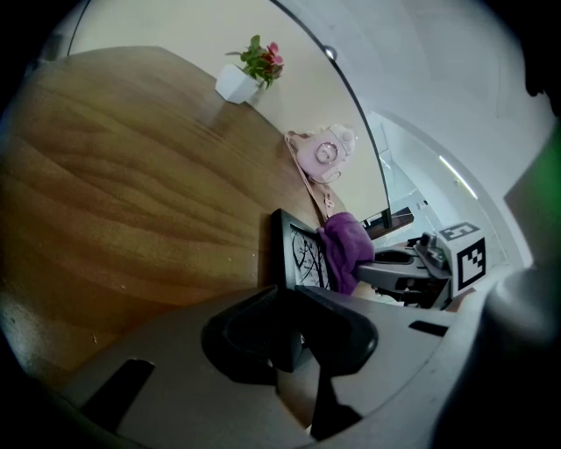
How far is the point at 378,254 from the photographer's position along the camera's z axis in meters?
0.181

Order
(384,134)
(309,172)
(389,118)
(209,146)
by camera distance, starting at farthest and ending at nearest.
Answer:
(384,134), (389,118), (309,172), (209,146)

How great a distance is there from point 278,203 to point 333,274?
0.135 metres

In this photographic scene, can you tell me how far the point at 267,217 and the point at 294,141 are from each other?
0.368 metres

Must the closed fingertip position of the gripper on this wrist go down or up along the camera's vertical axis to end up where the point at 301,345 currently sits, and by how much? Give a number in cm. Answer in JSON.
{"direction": "down", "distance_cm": 6.0}

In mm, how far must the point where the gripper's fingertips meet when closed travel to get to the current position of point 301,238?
69

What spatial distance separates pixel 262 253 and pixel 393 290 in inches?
6.74

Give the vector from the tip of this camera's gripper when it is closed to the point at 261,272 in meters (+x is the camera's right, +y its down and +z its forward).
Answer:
(-0.028, -0.009, 0.003)

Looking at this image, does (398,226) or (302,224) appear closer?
(302,224)

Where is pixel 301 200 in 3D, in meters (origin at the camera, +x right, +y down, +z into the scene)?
(0.034, -0.044, 0.250)

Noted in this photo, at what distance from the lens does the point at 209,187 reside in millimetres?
107

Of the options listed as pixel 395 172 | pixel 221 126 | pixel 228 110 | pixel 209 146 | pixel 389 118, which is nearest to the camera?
pixel 209 146

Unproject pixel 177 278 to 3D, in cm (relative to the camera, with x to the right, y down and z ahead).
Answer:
(-6.3, 3.3, 6.3)

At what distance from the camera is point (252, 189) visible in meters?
0.153

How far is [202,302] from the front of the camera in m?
0.066

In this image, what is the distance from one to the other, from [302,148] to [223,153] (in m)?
0.258

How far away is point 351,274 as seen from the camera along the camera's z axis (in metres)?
0.170

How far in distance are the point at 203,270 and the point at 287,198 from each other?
163 millimetres

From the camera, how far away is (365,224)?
44.80 inches

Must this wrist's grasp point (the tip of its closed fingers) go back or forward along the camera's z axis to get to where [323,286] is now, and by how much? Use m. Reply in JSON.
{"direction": "forward", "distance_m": 0.046}

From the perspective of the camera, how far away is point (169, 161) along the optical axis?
0.084 meters

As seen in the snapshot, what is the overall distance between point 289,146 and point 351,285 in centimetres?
38.7

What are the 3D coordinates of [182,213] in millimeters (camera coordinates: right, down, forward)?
(-72, -7, 81)

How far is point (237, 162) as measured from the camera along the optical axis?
152 mm

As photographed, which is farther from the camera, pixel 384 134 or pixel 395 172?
pixel 395 172

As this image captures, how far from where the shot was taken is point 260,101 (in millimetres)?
298

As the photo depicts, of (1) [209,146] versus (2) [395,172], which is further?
(2) [395,172]
